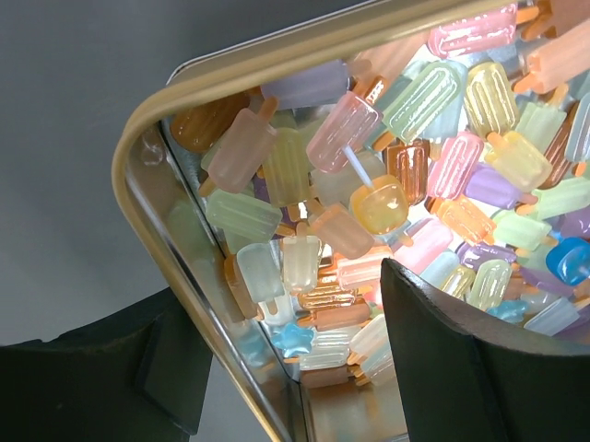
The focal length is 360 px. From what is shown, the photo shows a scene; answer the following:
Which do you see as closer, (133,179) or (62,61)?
(133,179)

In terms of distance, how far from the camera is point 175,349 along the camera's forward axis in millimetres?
94

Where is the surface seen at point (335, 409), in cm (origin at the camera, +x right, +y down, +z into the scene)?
(1.8, 9.5, 18.1)

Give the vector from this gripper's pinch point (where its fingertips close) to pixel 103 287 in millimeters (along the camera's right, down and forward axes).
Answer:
(-86, 10, 6)

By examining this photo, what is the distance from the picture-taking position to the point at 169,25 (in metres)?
0.11

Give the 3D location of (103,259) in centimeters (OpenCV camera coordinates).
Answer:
(-8.1, 1.6, 14.8)

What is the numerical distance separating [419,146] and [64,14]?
0.383 ft

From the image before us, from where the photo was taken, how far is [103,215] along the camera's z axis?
0.14 meters

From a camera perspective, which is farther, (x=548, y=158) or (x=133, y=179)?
(x=548, y=158)

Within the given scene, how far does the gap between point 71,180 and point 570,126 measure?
0.586 feet

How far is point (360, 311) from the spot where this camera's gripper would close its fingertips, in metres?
0.04

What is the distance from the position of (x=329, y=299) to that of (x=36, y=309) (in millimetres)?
129

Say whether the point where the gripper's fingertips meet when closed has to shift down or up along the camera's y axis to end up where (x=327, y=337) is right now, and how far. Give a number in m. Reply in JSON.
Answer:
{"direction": "down", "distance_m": 0.036}

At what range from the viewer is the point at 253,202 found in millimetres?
123

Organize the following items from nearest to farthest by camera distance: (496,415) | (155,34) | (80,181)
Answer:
(496,415)
(155,34)
(80,181)

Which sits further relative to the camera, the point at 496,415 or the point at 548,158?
the point at 548,158

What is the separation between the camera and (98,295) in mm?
157

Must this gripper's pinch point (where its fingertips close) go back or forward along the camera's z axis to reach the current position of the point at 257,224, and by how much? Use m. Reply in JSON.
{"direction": "back", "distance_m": 0.022}

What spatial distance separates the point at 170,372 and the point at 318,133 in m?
0.08

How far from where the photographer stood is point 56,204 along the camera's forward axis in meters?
0.13

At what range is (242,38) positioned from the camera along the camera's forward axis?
113 mm

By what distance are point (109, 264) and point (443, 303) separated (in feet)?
0.43

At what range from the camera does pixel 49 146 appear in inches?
4.78

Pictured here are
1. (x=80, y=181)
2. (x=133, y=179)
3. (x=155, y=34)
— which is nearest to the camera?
(x=133, y=179)

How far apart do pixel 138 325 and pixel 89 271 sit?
8.7cm

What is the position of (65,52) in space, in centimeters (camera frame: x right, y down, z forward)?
(-7.1, -5.1, 10.8)

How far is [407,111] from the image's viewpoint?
11.6 centimetres
